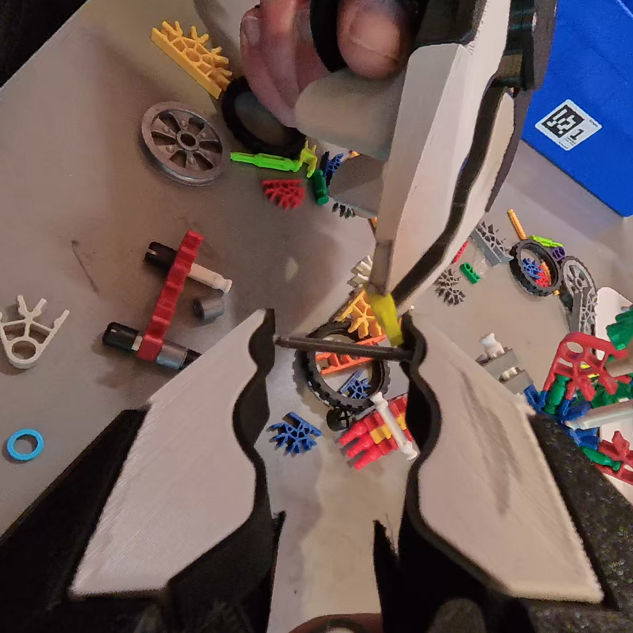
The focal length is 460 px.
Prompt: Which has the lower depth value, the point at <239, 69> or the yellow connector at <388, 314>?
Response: The yellow connector at <388, 314>

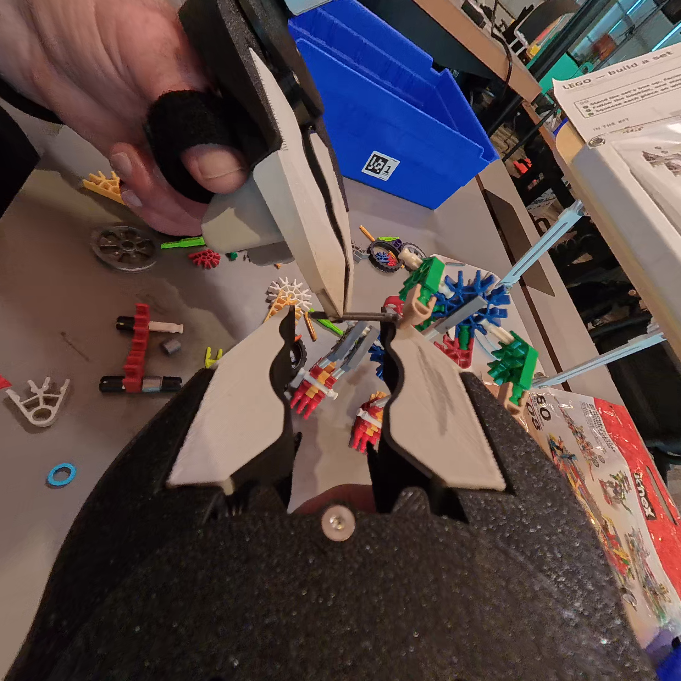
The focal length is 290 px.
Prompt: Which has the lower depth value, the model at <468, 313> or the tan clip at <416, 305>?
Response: The tan clip

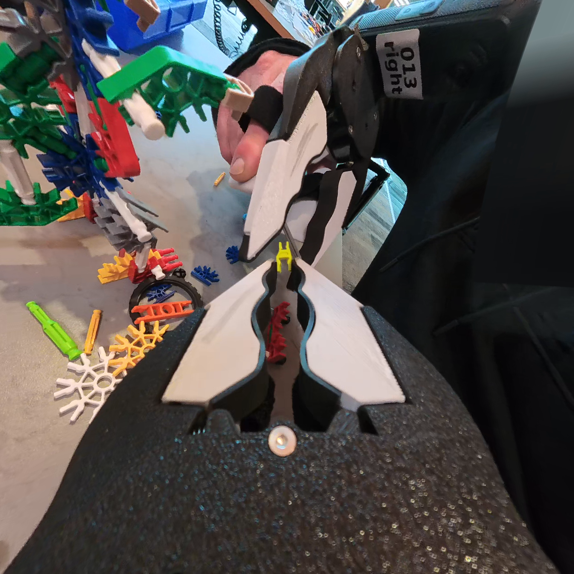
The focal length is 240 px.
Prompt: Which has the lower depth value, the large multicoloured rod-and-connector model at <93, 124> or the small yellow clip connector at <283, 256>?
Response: The large multicoloured rod-and-connector model

